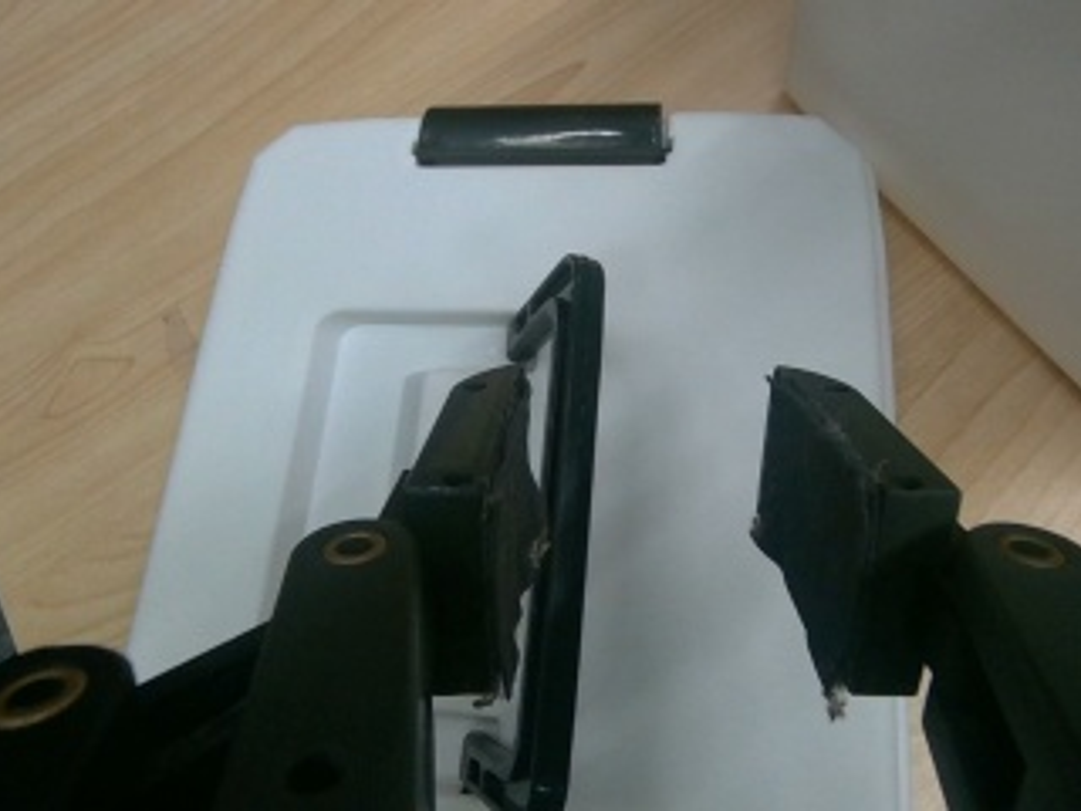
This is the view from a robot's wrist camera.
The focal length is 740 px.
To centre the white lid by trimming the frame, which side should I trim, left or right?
right
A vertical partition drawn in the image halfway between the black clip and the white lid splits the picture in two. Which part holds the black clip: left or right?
right
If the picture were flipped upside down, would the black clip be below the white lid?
yes
